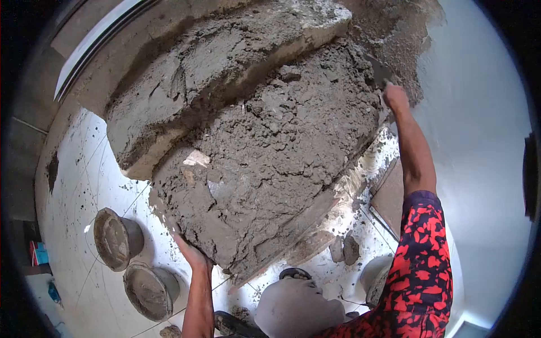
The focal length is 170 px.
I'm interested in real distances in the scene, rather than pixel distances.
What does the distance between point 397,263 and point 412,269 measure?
3.6cm

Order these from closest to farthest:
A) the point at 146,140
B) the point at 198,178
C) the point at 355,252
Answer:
1. the point at 146,140
2. the point at 198,178
3. the point at 355,252

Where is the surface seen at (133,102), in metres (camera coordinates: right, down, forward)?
(-0.363, -0.194, 0.319)

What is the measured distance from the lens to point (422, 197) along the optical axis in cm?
19.5

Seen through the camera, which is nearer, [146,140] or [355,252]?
[146,140]

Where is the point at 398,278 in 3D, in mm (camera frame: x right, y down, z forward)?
(161, 130, 146)

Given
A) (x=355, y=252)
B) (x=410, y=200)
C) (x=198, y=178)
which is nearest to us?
(x=410, y=200)

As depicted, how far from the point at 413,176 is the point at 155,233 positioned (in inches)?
32.95

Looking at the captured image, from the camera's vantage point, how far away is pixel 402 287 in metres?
0.13

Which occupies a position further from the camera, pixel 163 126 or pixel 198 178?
pixel 198 178

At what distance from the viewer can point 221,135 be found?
1.426 feet

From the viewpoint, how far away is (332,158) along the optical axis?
445 mm

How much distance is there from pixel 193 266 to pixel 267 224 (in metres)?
0.21

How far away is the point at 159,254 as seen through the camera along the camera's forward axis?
55.4 centimetres

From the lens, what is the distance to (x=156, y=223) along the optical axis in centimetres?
57.4

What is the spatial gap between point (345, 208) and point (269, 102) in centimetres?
45.6

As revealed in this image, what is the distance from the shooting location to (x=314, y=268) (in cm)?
56.0

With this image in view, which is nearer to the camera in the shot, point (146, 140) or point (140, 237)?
point (146, 140)

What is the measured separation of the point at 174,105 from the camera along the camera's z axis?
0.33 metres

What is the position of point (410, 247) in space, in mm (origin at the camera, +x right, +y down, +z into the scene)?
(195, 100, 168)

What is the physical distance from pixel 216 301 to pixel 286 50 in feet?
3.01

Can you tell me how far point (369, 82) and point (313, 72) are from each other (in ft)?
0.76

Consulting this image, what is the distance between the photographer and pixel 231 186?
1.367 feet
